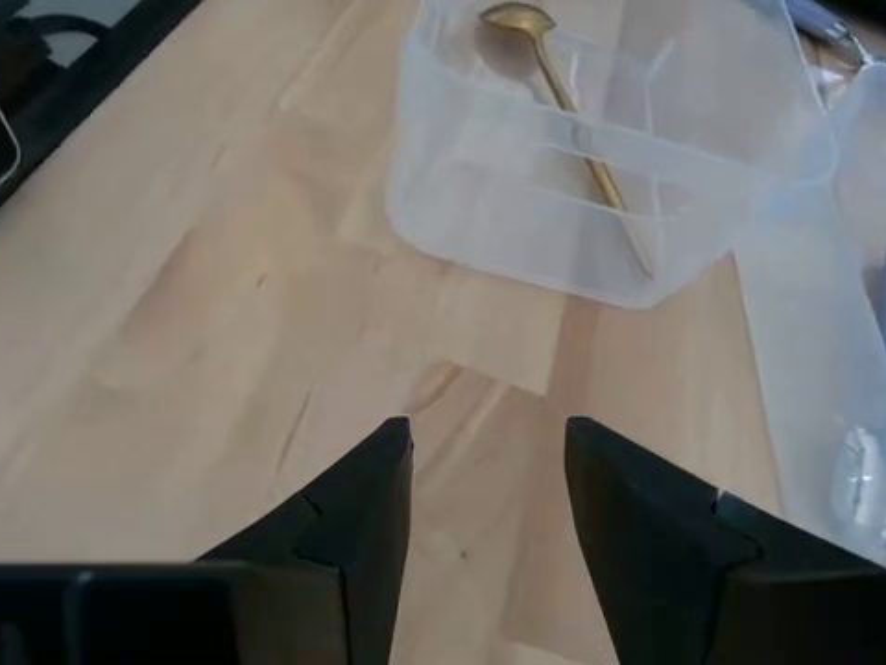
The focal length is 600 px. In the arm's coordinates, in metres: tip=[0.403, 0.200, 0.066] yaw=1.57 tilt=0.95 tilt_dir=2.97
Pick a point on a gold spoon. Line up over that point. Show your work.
Gold spoon: at (532, 26)
Spot straight below the gripper: (412, 546)
Error right in the picture ≈ 0.051 m
Error up in the picture ≈ 0.257 m
Picture right, in the arm's axes = (cos(yaw), sin(yaw)) = (cos(1.57), sin(1.57)) = (0.001, 1.000)
Picture up, in the arm's axes = (-sin(yaw), cos(yaw)) = (-1.000, 0.001)
Move = error right × picture right + error up × picture up = 0.051 × (0.001, 1.000) + 0.257 × (-1.000, 0.001) = (-0.257, 0.051) m
Target = tip + move = (0.403, 0.200) + (-0.257, 0.051) = (0.146, 0.251) m
Distance to move = √((-0.257)² + 0.051²) = 0.262 m
Lined up already (within 0.02 m)? 0.262 ≥ 0.02, so no
